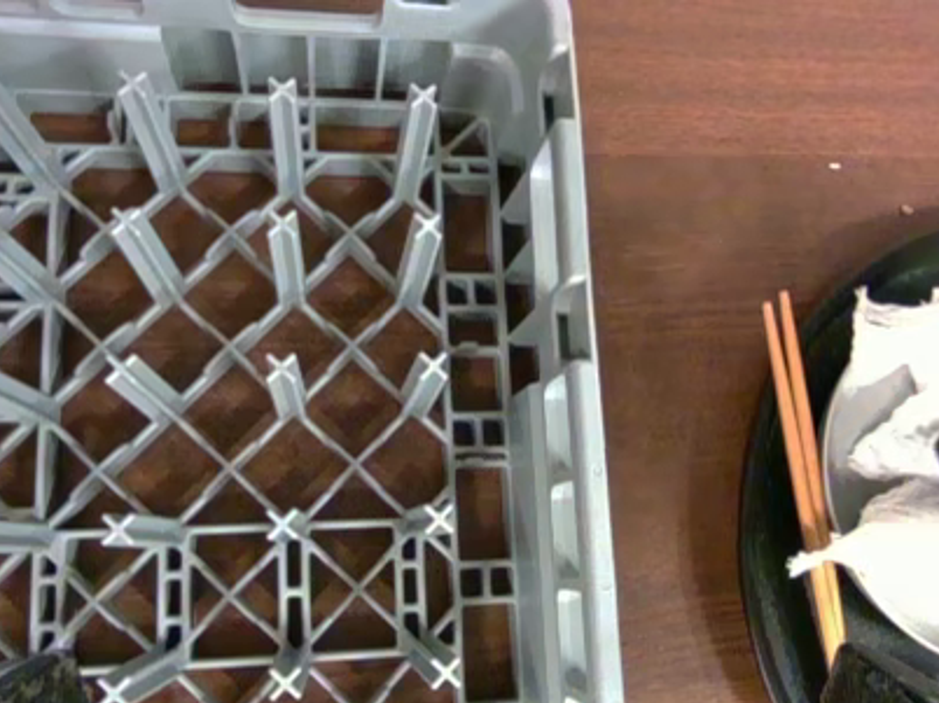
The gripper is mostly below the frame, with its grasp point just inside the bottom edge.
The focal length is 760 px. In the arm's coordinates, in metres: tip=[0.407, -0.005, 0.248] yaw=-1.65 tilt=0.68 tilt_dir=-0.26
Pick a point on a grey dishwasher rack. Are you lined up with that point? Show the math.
Grey dishwasher rack: pixel (545, 444)
Going straight down, the gripper lands at: (378, 612)
Offset right in the picture: about 0.061 m
Offset up in the picture: about 0.066 m
Picture right, in the arm's axes = (cos(yaw), sin(yaw)) = (cos(-1.65), sin(-1.65)) = (-0.079, -0.997)
Picture up, in the arm's axes = (-sin(yaw), cos(yaw)) = (0.997, -0.079)
Move = offset right * picture right + offset up * picture up = 0.061 * (-0.079, -0.997) + 0.066 * (0.997, -0.079) = (0.061, -0.066) m
Goal = tip + move = (0.407, -0.005) + (0.061, -0.066) = (0.468, -0.071) m
Distance to move = sqrt(0.061^2 + (-0.066)^2) = 0.090 m
Lined up (within 0.02 m)? 0.090 >= 0.02, so no
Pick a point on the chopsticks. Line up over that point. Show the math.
Chopsticks: pixel (800, 468)
Going straight down, the gripper lands at: (378, 612)
Offset right in the picture: about 0.196 m
Offset up in the picture: about 0.067 m
Picture right, in the arm's axes = (cos(yaw), sin(yaw)) = (cos(-1.65), sin(-1.65)) = (-0.079, -0.997)
Picture up, in the arm's axes = (-sin(yaw), cos(yaw)) = (0.997, -0.079)
Move = offset right * picture right + offset up * picture up = 0.196 * (-0.079, -0.997) + 0.067 * (0.997, -0.079) = (0.051, -0.201) m
Goal = tip + move = (0.407, -0.005) + (0.051, -0.201) = (0.458, -0.206) m
Distance to move = sqrt(0.051^2 + (-0.201)^2) = 0.207 m
Lined up already (within 0.02 m)? 0.207 >= 0.02, so no
